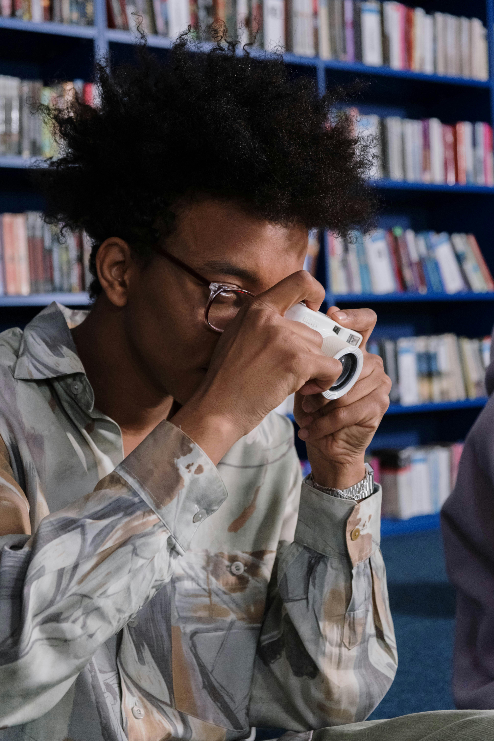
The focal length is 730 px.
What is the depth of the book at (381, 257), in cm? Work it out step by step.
Edges: (374, 230), (385, 293)
Actual size ≈ 28.6 cm
Apparent size = √((385 − 374)² + (293 − 230)²) = 64 px
Depth = focal length × actual size ÷ apparent size = 730 × 28.6 ÷ 64 = 326.2 cm
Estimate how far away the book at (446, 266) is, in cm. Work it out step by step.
Edges: (440, 233), (456, 292)
Actual size ≈ 29.3 cm
Apparent size = √((456 − 440)² + (292 − 233)²) = 61 px
Depth = focal length × actual size ÷ apparent size = 730 × 29.3 ÷ 61 = 350.6 cm
